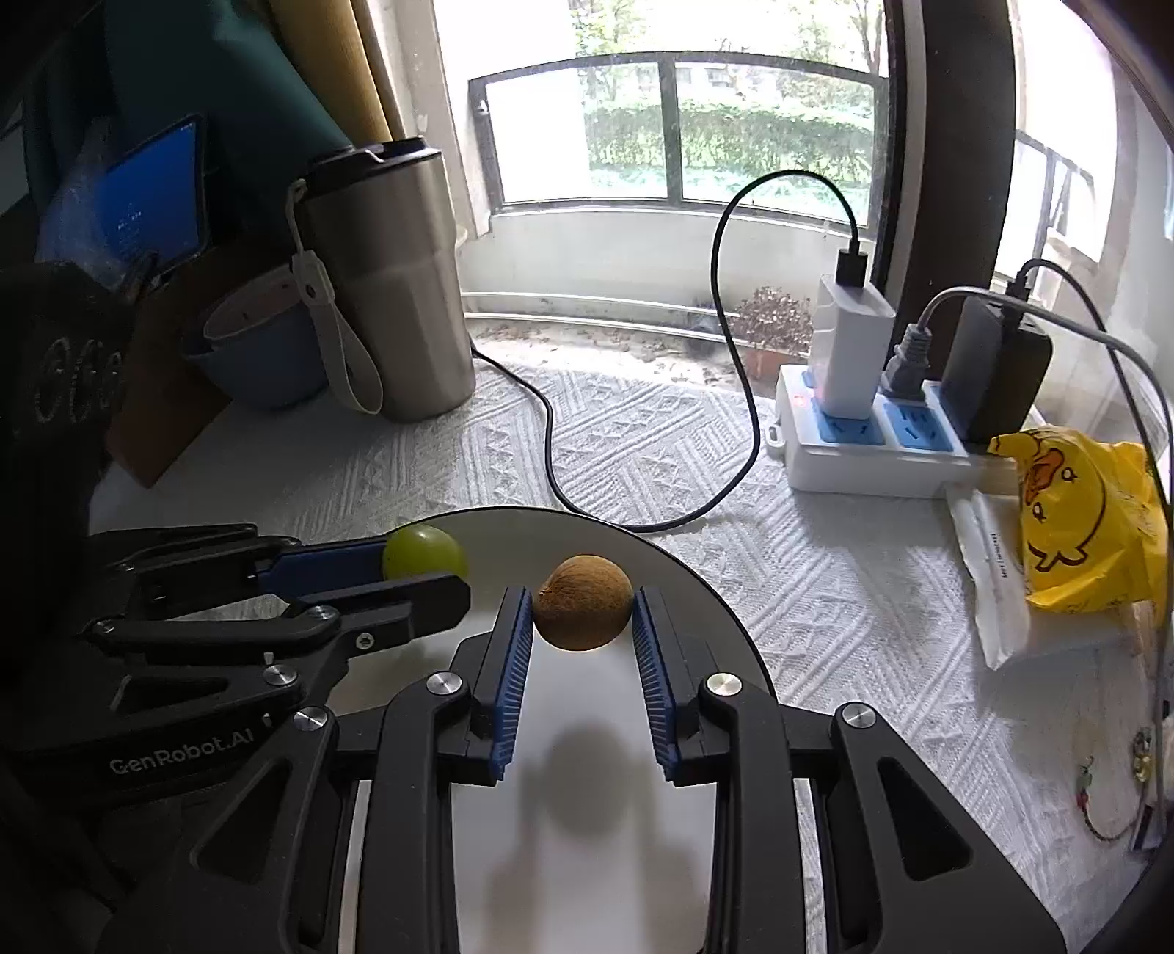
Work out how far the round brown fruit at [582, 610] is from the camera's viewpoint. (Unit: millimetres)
around 112 mm
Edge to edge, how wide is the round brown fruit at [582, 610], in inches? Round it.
around 1 in
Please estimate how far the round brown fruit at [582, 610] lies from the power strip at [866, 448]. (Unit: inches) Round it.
around 6 in
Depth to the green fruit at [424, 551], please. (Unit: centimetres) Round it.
around 14 cm
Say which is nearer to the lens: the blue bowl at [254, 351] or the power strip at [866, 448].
the power strip
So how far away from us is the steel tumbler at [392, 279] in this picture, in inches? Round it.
around 8 in
